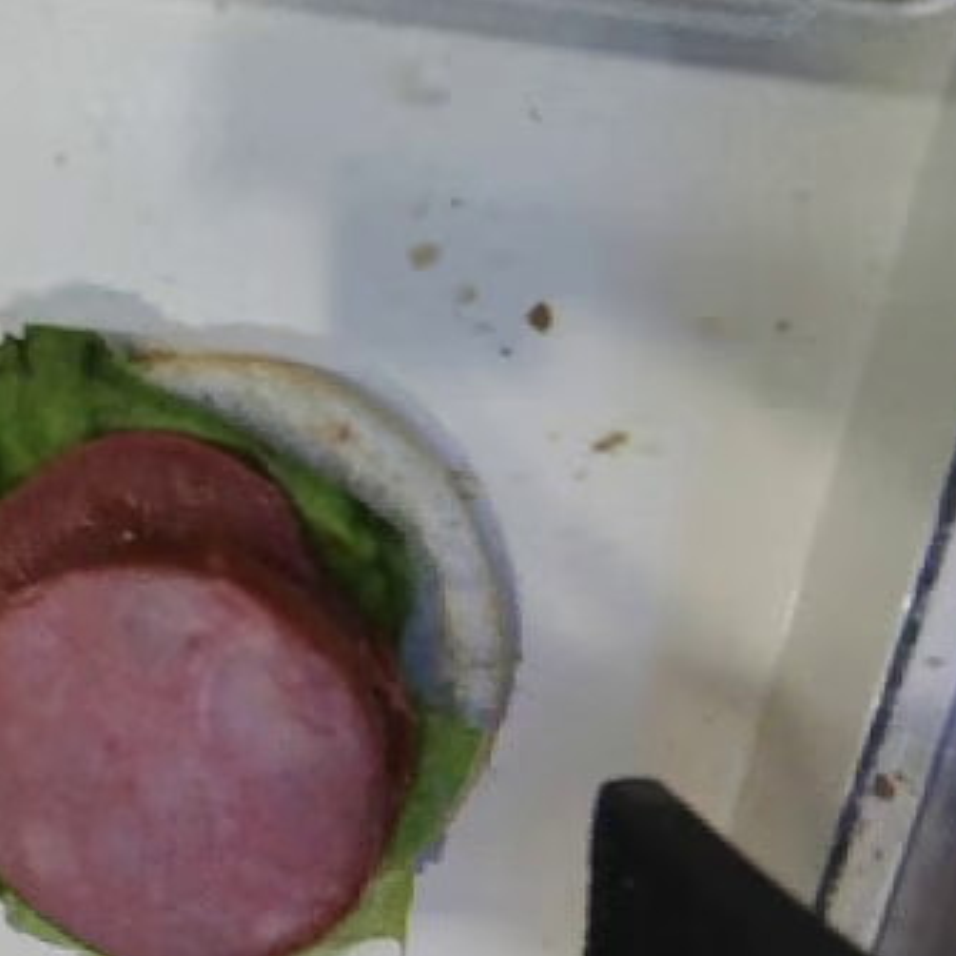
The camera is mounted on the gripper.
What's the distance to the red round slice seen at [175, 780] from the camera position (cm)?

Roughly 19.2 centimetres.

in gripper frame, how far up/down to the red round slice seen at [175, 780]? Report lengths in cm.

Shift 3.2 centimetres down.

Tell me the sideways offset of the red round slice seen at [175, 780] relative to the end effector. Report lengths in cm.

1.3 centimetres to the left, more or less.

